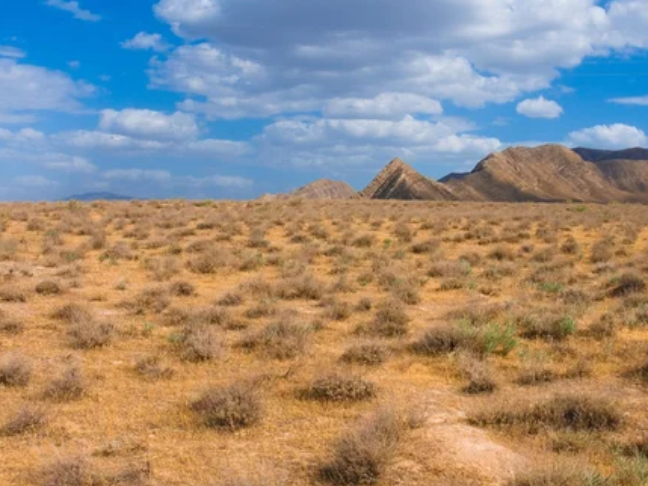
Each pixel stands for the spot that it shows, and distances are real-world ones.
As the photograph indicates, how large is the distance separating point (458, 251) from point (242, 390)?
1458cm

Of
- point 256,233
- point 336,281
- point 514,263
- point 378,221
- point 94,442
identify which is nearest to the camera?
point 94,442

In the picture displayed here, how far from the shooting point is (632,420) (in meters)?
6.72

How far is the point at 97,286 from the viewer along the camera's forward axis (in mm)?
14519

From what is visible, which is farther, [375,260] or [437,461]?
[375,260]

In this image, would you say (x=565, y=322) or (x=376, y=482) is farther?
(x=565, y=322)

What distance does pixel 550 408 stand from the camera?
22.4 ft

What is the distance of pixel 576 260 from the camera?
18.4 metres

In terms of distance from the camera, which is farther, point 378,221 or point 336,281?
point 378,221

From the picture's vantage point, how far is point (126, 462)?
6.11 meters

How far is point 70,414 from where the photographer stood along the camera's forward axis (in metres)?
7.35

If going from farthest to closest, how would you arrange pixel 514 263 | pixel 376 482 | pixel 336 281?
pixel 514 263
pixel 336 281
pixel 376 482

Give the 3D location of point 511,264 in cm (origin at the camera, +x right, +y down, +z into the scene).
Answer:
(553, 65, 1708)

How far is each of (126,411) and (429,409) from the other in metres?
3.72

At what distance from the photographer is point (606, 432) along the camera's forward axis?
6427mm

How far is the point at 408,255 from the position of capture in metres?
19.4

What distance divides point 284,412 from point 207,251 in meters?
11.7

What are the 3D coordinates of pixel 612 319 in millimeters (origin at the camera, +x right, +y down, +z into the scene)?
(5295, 1403, 10522)

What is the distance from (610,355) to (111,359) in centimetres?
778

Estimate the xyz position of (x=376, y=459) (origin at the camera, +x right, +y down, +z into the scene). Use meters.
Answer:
(0.51, 2.06, 5.61)

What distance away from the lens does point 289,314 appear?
36.3ft

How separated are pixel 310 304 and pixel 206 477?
737cm

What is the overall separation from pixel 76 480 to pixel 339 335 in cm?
562
